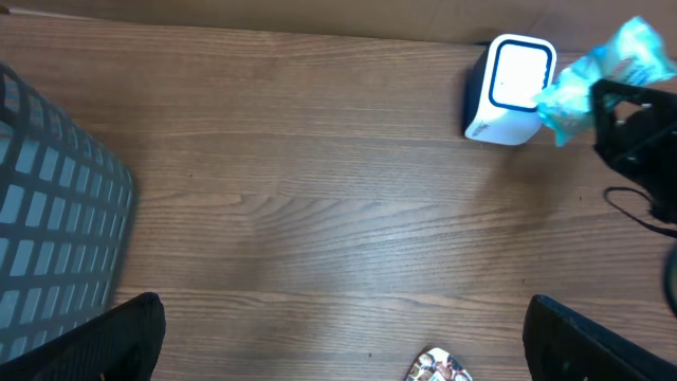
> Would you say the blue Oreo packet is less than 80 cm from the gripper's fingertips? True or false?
True
